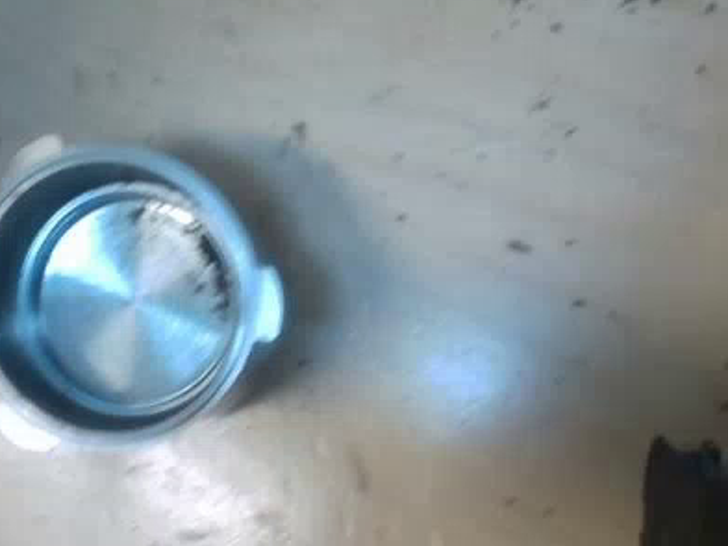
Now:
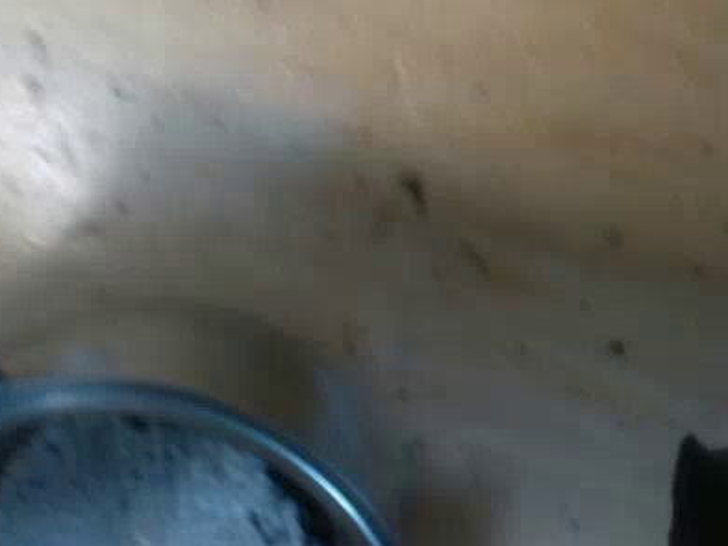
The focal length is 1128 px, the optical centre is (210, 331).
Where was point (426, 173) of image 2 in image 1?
[303, 122]
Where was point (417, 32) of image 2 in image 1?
[302, 51]
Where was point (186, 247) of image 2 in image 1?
[178, 161]
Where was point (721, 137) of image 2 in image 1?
[446, 106]
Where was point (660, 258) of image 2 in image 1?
[417, 169]
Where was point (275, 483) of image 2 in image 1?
[201, 256]
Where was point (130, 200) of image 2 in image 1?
[152, 135]
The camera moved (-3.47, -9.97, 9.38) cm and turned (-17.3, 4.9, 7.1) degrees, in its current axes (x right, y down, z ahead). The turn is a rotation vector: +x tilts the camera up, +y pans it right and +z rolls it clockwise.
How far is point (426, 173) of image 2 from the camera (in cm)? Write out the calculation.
In image 1: (303, 122)
Lens distortion: small
Corrected for the turn = (303, 122) rotated by (17.3, -4.9, -7.1) degrees = (159, -267)
Parallax in y = -267 - 173 = -440 px
Pixels from centre = -267 - 331 = -598 px
Depth = (focal length * move down - pixels from centre * move ahead) / parallax = (1128 * (-9.97) - (-598) * 9.38) / (-440) = (-11246.16 - (-5609.24)) / (-440) = -5636.92 / (-440) = 12.8 cm
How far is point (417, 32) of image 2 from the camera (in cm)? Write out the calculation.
In image 1: (302, 51)
Lens distortion: small
Corrected for the turn = (302, 51) rotated by (17.3, -4.9, -7.1) degrees = (148, -356)
Parallax in y = -356 - 32 = -388 px
Pixels from centre = -356 - 331 = -687 px
Depth = (focal length * move down - pixels from centre * move ahead) / parallax = (1128 * (-9.97) - (-687) * 9.38) / (-388) = (-11246.16 - (-6444.06)) / (-388) = -4802.1 / (-388) = 12.4 cm
